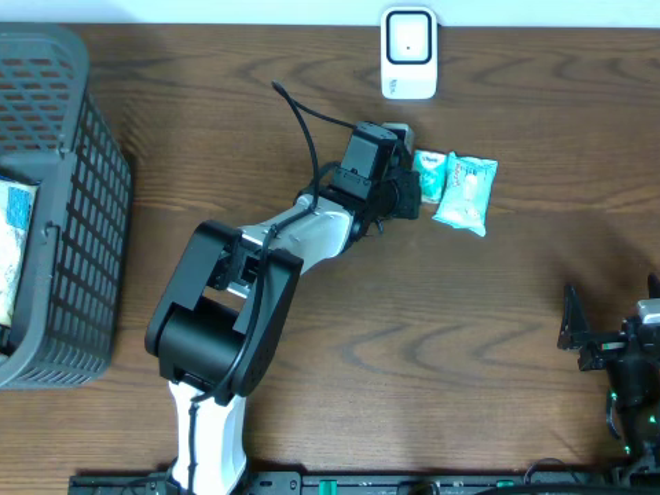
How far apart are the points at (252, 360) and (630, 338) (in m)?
0.425
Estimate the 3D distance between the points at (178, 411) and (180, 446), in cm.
5.9
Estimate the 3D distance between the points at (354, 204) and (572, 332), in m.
0.284
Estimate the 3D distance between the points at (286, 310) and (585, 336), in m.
0.349
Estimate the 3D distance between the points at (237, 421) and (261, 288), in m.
0.187
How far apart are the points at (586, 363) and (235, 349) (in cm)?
41.5
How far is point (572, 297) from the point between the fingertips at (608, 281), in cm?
6.0
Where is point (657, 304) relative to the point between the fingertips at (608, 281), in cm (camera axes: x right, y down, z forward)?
5.8, 2.8, -0.4
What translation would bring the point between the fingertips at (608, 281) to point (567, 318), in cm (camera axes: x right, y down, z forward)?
-5.2, 4.4, -0.7
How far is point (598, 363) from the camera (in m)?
0.723
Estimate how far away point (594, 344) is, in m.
0.694
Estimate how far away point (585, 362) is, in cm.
72.4
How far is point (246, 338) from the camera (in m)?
0.508
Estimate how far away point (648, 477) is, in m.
0.652
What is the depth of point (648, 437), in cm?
63.0
